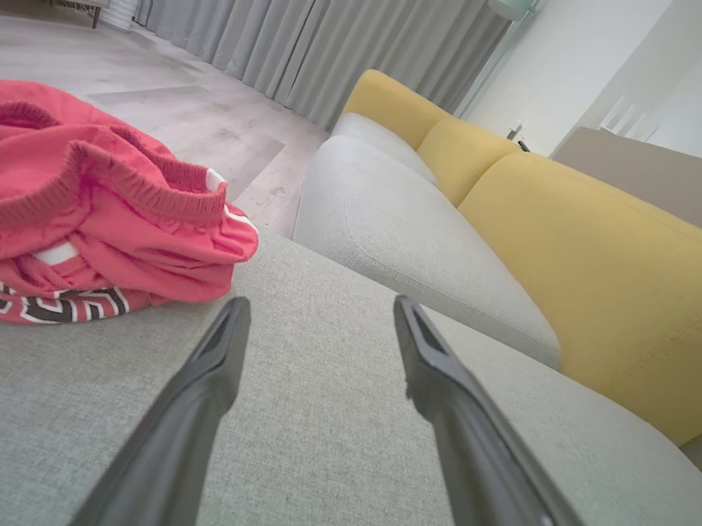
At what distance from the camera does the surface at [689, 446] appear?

0.794 m, roughly.

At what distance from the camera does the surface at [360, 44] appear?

3.289 m, roughly.

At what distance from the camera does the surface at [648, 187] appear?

1.266 m, roughly.

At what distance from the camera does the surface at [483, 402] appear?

0.070 m, roughly.

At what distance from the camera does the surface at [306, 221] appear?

0.908 m, roughly.

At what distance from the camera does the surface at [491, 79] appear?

3.037 m, roughly.

